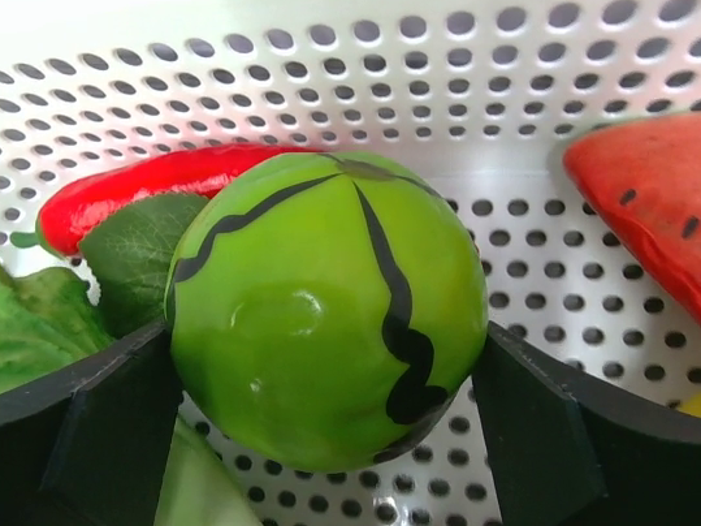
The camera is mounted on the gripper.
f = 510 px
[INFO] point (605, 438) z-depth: 0.076 m
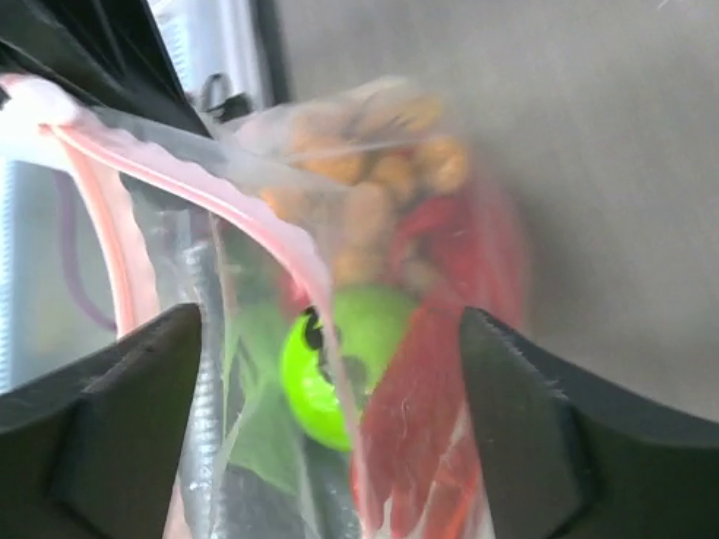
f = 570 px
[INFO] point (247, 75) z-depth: 0.593 m
